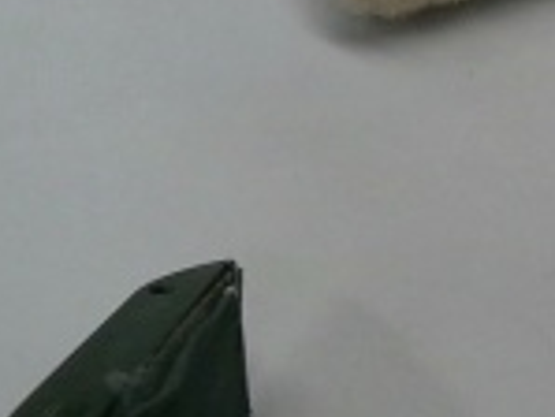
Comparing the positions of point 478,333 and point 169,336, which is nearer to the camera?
point 169,336

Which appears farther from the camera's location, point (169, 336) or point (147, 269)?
point (147, 269)

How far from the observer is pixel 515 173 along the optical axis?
122mm

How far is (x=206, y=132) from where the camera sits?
5.37 inches

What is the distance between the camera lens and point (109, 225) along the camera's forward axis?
0.130 m

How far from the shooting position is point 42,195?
135 mm

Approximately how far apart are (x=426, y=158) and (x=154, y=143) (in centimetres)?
4.3

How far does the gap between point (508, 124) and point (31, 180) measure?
0.075 metres

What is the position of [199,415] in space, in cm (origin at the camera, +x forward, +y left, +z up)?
(7.8, 0.7, -2.0)

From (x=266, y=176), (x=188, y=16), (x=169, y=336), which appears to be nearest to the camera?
(x=169, y=336)

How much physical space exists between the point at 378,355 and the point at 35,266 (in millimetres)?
53

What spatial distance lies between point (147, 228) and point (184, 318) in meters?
0.050

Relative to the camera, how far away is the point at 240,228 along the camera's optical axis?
12.5 cm

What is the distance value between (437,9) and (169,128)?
0.050 meters

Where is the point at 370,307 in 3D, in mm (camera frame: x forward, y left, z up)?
(114, -13, -14)

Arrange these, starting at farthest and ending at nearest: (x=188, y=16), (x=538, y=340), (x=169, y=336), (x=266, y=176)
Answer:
(x=188, y=16) → (x=266, y=176) → (x=538, y=340) → (x=169, y=336)

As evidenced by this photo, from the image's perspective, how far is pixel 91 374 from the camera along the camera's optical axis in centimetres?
7.2

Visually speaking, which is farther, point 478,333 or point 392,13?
point 392,13

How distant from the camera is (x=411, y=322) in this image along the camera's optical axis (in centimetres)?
11.1

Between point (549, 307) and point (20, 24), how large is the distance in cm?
10.5

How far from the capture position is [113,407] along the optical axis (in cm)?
6.7

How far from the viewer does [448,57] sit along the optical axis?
13.6 cm

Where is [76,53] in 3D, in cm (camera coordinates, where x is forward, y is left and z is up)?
(15.1, 3.3, 2.6)
